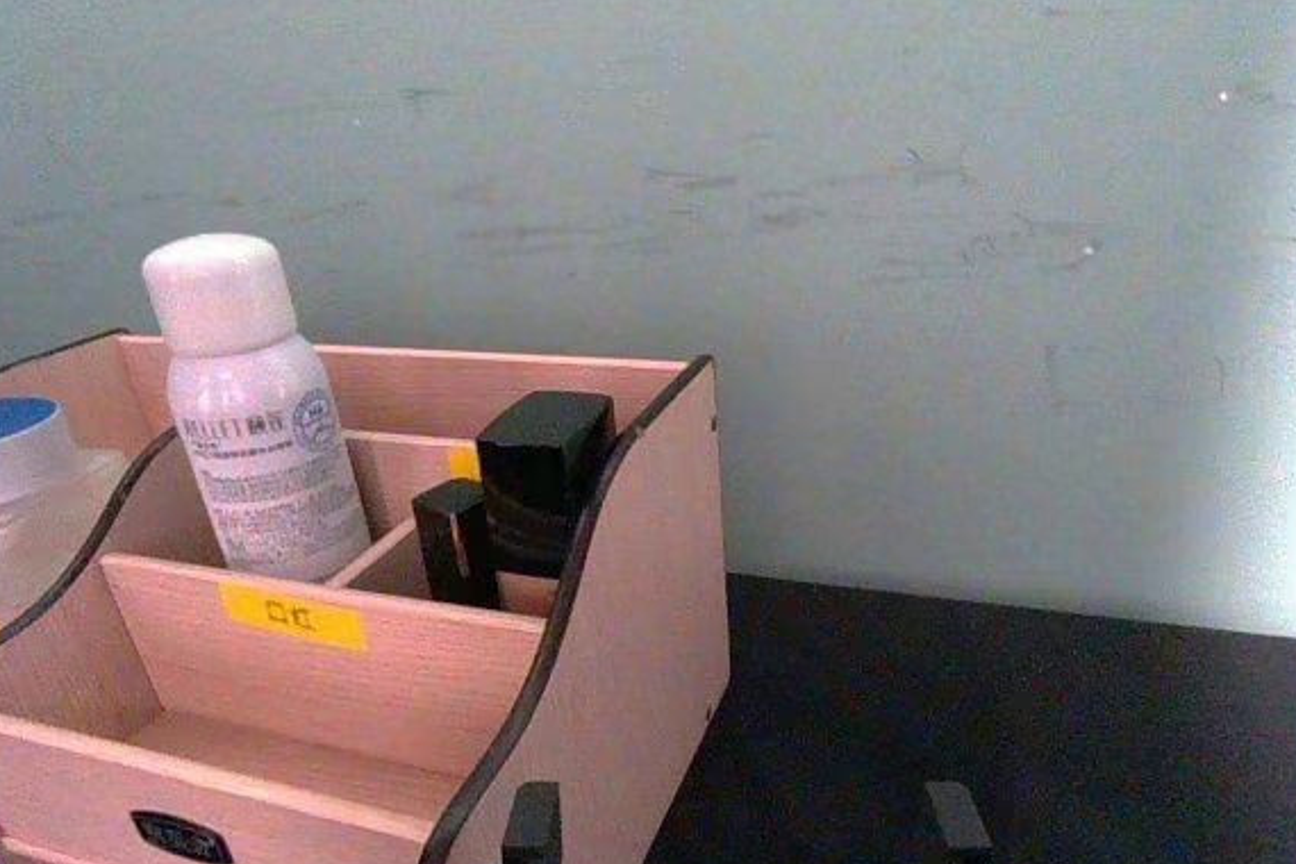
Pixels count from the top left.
### i wonder if the round cap is wider than 8.7 centimeters
Return a boolean.
false

### Camera distance of the round cap? Use cm.
24

